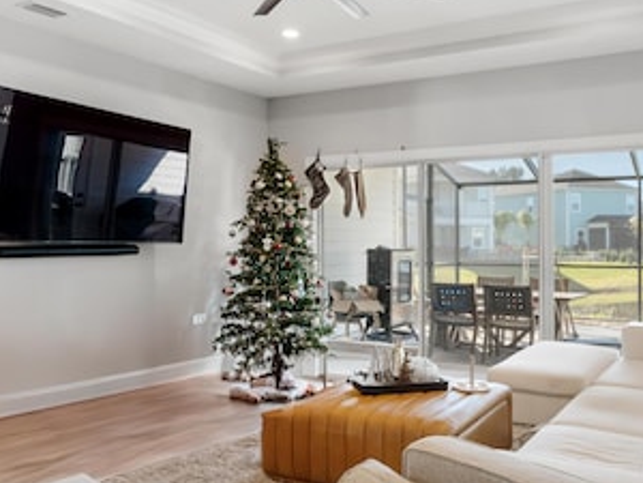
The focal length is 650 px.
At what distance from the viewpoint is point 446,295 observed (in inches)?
237

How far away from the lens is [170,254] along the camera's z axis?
5.99 m

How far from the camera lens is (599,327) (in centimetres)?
539

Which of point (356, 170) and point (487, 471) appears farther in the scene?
point (356, 170)

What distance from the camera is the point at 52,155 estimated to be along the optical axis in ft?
15.6

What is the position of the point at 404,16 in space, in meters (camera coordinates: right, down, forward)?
(0.65, -1.73, 5.04)

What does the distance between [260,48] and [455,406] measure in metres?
3.99

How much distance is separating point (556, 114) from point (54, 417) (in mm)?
4562

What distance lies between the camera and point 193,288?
20.4 feet

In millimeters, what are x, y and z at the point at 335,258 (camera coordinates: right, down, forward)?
(166, 182, 6734)

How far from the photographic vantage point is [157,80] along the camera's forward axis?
5851 mm

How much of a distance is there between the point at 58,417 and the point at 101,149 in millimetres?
1961

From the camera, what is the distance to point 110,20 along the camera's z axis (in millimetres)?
4786

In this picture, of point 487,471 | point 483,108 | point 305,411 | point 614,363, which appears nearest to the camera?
point 487,471

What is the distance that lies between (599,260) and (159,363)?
3.92m

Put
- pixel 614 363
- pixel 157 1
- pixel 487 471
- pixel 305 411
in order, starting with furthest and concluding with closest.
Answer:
pixel 157 1 > pixel 614 363 > pixel 305 411 > pixel 487 471

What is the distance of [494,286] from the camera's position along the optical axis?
581 cm

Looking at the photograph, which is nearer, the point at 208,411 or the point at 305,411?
the point at 305,411

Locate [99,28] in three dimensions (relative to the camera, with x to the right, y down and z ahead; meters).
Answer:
(-1.60, -1.54, 4.96)

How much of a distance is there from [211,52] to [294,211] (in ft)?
4.87

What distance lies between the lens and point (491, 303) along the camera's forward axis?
5.79 m

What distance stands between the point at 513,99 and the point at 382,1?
1.61 m

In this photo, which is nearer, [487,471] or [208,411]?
[487,471]
